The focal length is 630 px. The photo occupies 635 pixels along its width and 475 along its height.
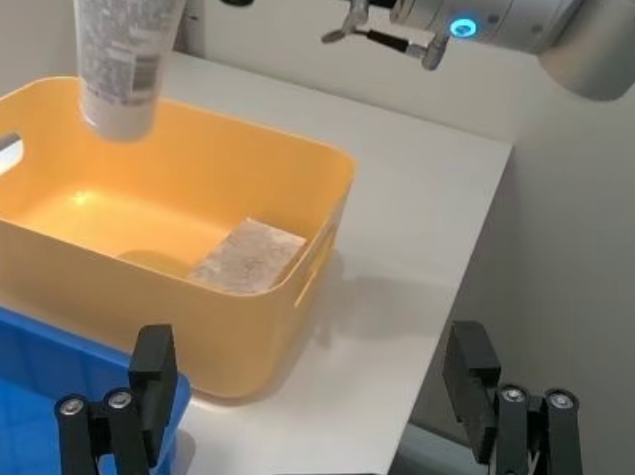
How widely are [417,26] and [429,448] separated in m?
1.239

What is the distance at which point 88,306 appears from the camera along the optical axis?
414mm

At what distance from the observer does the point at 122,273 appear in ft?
1.233

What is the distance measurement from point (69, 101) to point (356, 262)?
309 millimetres

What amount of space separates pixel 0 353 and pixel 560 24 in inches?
15.64

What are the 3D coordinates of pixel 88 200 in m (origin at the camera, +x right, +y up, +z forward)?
(-0.229, 0.037, 0.621)

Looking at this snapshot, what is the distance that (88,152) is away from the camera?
602mm

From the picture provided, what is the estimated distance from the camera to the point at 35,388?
0.427 metres

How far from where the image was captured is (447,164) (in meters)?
0.818

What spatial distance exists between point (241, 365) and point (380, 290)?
207mm

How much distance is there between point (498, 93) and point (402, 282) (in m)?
0.385

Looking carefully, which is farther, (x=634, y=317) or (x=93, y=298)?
(x=634, y=317)

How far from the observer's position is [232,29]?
3.075 ft

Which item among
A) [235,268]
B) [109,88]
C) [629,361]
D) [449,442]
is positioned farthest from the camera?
[449,442]

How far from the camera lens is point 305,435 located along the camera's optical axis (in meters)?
0.442

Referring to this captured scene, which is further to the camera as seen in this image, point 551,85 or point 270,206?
point 551,85

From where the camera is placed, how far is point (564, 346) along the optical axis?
107.3cm

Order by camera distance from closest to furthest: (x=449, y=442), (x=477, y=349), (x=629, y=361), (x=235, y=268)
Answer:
(x=477, y=349), (x=235, y=268), (x=629, y=361), (x=449, y=442)

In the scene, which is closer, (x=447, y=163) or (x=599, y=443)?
(x=447, y=163)

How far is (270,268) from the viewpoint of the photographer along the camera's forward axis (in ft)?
1.751

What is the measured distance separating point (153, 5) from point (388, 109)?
630 mm

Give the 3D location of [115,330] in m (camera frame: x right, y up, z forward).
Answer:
(-0.138, -0.064, 0.421)

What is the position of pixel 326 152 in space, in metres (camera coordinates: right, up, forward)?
(0.007, 0.069, 0.519)
